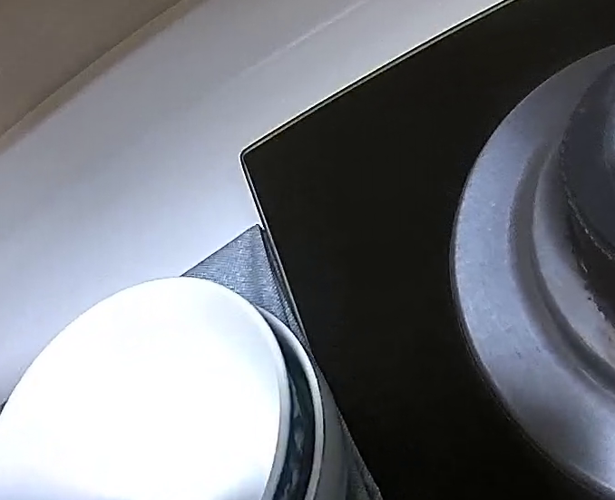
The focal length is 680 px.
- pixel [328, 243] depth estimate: 11.0in.
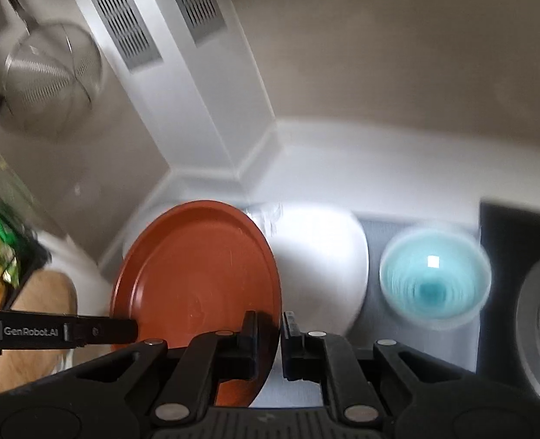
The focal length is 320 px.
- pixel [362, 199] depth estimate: 18.6in.
